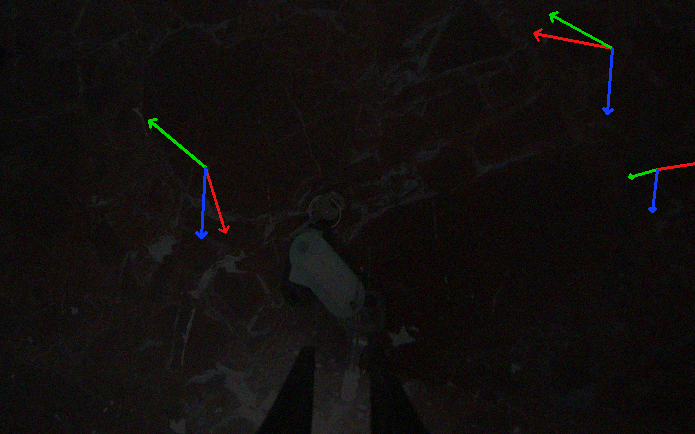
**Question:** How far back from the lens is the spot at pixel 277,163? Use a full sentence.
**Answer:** From the viewpoint of this photo, the spot at pixel 277,163 is 15.2 centimetres away.

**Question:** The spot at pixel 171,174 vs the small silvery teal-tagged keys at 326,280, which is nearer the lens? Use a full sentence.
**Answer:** Between the spot at pixel 171,174 and the small silvery teal-tagged keys at 326,280, the one more in the foreground is the small silvery teal-tagged keys at 326,280.

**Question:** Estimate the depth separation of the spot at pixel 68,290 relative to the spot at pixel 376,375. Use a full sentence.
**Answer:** The extra depth of the spot at pixel 68,290 over the spot at pixel 376,375 is 9.6 centimetres.

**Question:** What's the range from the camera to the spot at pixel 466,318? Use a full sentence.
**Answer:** The camera is separated from the spot at pixel 466,318 by 12.1 centimetres.

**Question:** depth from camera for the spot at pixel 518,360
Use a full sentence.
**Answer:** Judging by eye, the spot at pixel 518,360 is 11.4 centimetres from the camera.

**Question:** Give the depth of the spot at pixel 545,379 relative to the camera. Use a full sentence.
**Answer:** From the lens, the spot at pixel 545,379 is about 11.1 centimetres away.

